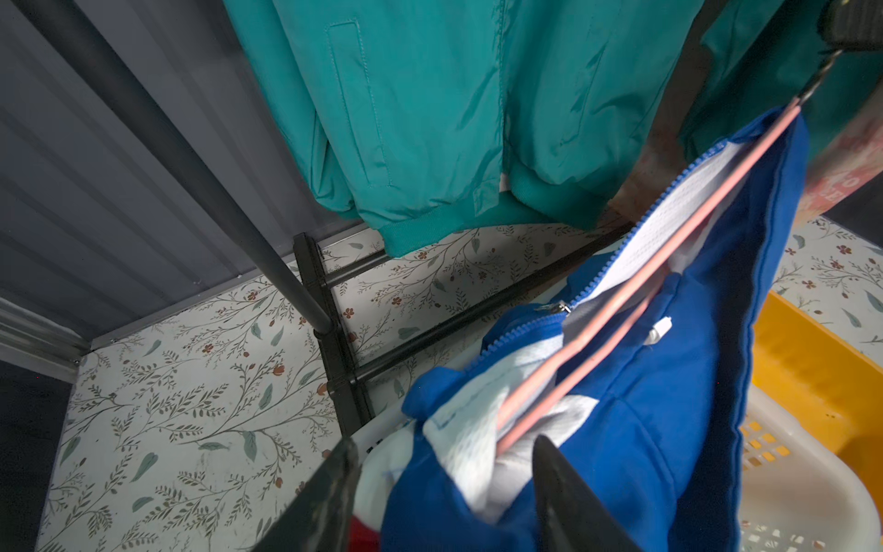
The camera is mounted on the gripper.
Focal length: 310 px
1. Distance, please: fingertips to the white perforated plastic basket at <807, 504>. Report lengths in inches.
Around 12.9 in.
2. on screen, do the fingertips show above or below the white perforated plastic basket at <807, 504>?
Above.
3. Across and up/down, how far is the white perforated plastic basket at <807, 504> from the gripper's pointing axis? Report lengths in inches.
10.9 in right, then 6.3 in down.
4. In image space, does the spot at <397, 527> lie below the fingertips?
Yes.
